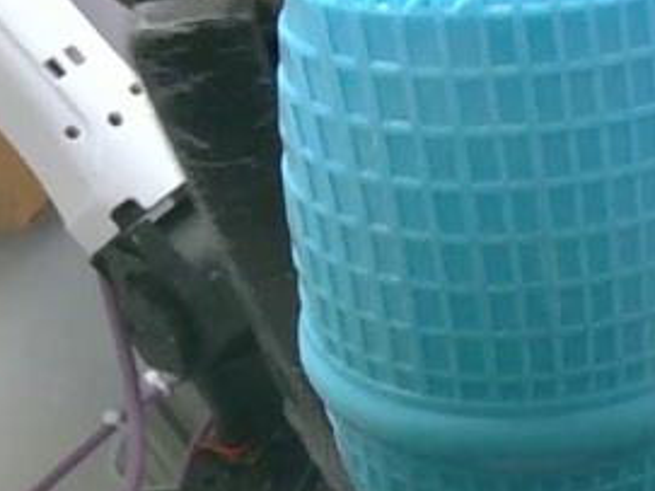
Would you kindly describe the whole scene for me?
A large turquoise object with a raised grid pattern and a smooth band fills the right side of the view. To its left are a long black part and a white piece with small holes, joined to a dark part. Purple cables run across the lower left, in front of a grey background.
Let me know how far beyond the point at [448, 245] the point at [131, 431] sits along the viewing direction. (in cm)
approximately 50.1 centimetres
closest to cam between the turquoise microphone at [523, 262] and the point at [49, 272]?
the turquoise microphone at [523, 262]
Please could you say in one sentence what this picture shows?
It is a close-up of a turquoise, grid-textured object beside black and white mechanical parts with some purple cables.
I'd like the distance from the camera to the point at [380, 54]. (in cm)
approximately 7.9 centimetres
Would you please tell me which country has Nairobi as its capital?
Kenya
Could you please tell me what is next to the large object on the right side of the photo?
A long black part is next to it, just to its left.
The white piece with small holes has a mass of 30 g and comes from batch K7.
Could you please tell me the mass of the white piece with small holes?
30 g
